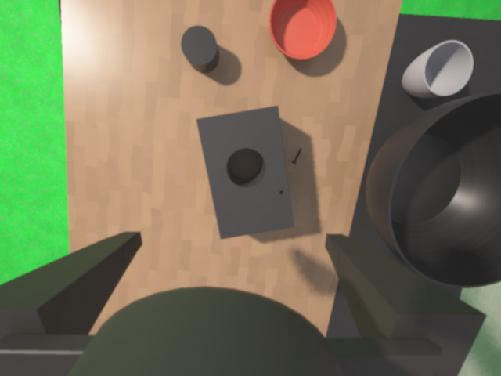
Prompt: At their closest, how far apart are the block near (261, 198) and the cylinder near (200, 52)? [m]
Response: 0.052

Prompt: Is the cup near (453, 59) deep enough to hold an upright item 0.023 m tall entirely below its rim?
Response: yes

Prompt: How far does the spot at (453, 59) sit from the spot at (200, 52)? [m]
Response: 0.258

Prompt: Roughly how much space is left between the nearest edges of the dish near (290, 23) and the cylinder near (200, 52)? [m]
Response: 0.053

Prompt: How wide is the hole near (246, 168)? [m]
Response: 0.038

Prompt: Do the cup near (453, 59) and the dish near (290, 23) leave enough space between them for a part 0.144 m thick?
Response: no

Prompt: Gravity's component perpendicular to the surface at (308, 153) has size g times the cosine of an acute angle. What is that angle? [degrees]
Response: 0

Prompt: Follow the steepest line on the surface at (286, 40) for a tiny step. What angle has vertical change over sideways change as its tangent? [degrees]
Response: 0

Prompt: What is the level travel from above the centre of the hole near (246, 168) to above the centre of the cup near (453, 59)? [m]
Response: 0.218

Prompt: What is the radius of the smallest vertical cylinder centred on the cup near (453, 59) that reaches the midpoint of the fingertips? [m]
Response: 0.241

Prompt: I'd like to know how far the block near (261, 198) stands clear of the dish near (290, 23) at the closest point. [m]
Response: 0.053

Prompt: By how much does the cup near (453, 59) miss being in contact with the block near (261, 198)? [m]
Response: 0.146

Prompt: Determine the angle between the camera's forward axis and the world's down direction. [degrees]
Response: 12

